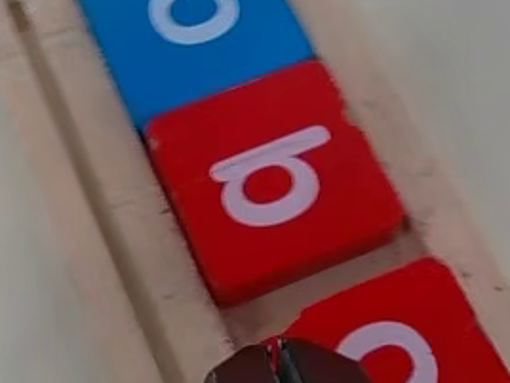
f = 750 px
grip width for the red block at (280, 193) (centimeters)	3.2
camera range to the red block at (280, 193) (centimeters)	11.4
